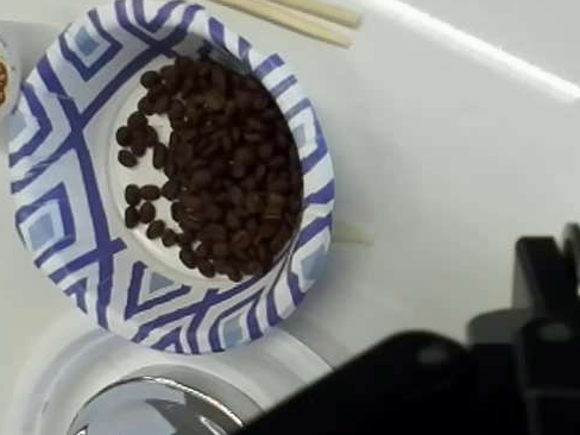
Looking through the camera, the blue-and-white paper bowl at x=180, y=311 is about 38.8 cm away.
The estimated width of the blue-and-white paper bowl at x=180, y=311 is 14.9 cm.
